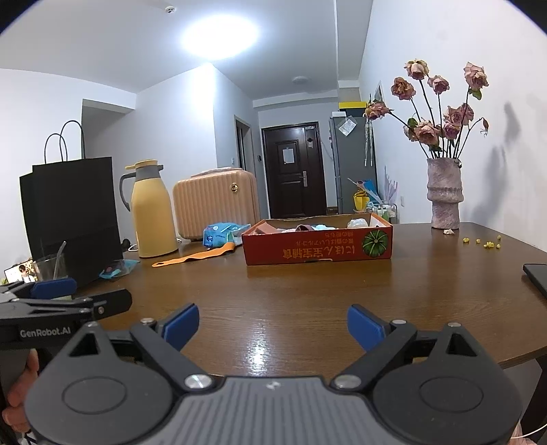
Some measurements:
1. What is the depth separation between the surface at <211, 195> and the surface at <364, 166>, the farther of the two? Use centimeters. No need to be exact. Say it as you would aloud.
Two hundred sixteen centimetres.
2. depth from camera for the surface at <351, 415>
Use centimeters. No need to be exact. Say it as you would aloud.
Four centimetres.
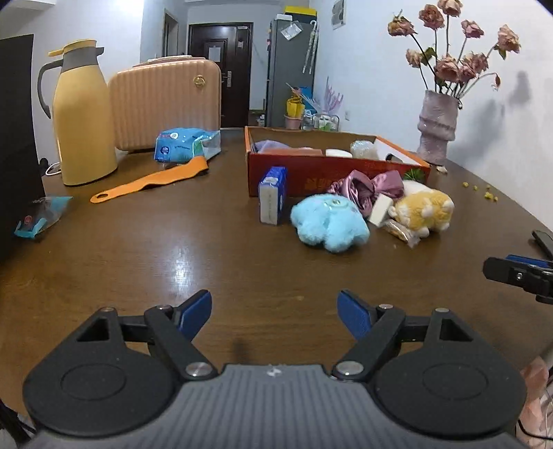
3. depth from camera for the surface at <433, 82>
Use centimeters. No need to be exact. Say it as you would aloud.
Eighty-seven centimetres.
